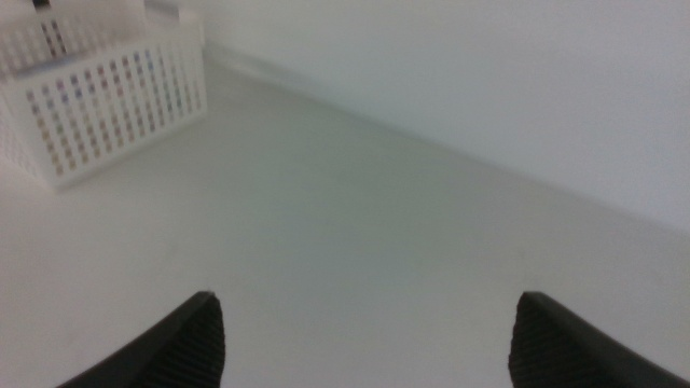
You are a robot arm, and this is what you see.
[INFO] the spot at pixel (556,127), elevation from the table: 65 mm
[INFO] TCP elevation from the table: 256 mm
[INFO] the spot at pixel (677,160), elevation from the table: 72 mm
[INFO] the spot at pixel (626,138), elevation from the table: 78 mm
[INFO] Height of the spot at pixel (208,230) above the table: 0 mm
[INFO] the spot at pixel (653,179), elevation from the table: 43 mm
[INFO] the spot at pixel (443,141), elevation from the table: 0 mm
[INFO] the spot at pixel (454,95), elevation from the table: 66 mm
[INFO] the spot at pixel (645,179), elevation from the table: 40 mm
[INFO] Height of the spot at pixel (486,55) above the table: 126 mm
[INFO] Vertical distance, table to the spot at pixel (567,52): 151 mm
